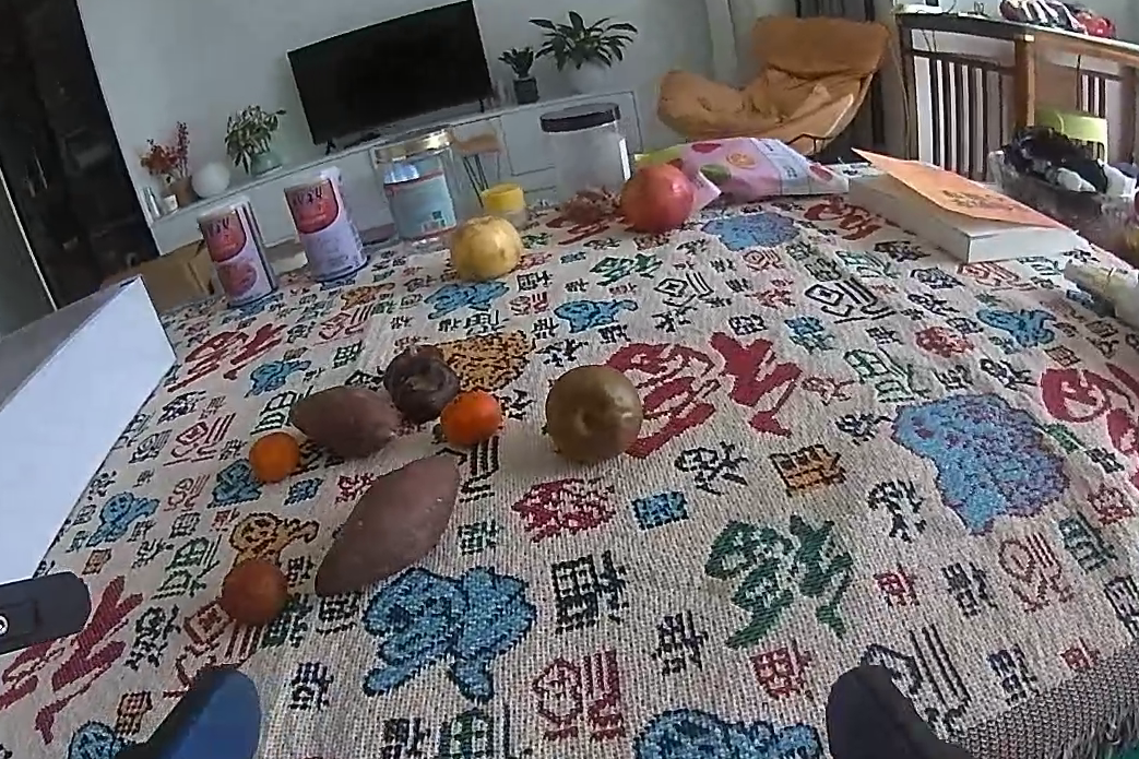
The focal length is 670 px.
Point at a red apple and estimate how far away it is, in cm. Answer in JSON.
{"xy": [659, 197], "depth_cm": 56.8}
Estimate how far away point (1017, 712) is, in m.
0.177
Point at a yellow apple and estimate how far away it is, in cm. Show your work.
Pixel: (483, 246)
Opposite edges: (450, 248), (522, 248)
Apparent size = 522 - 450 = 72 px
True size ≈ 6.3 cm
Depth = focal length · true size / apparent size = 670 · 6.3 / 72 = 58.6 cm
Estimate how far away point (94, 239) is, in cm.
277.4
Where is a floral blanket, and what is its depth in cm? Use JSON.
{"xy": [913, 462], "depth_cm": 28.5}
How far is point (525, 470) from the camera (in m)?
0.346
